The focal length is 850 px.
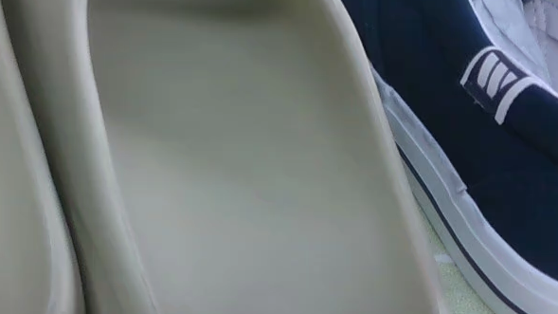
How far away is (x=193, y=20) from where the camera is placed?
303 mm

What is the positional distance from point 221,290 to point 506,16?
13.7cm

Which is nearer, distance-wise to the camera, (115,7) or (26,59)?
(26,59)

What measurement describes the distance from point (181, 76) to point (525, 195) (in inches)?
4.55

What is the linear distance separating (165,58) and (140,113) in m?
0.029

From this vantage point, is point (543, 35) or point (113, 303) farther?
point (543, 35)

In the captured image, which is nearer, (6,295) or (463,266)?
(6,295)

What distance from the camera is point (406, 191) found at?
244 mm

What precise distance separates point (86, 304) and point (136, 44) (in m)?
0.105

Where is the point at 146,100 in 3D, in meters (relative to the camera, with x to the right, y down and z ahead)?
(-0.042, -0.018, 0.272)

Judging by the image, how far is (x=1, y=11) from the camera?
0.243 metres

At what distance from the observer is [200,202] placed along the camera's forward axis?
9.64 inches

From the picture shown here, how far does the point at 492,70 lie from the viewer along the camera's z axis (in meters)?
0.246

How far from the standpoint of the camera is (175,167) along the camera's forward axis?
0.829 feet

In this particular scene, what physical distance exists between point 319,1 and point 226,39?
0.052 metres

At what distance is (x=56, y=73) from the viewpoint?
0.229 metres

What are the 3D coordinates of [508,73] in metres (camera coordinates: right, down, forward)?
(0.064, -0.023, 0.242)

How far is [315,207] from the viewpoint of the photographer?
0.251 m

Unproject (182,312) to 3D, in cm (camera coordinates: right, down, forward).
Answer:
(-2.4, 3.9, 21.3)

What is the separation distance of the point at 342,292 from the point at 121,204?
65mm

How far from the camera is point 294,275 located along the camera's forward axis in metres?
0.234
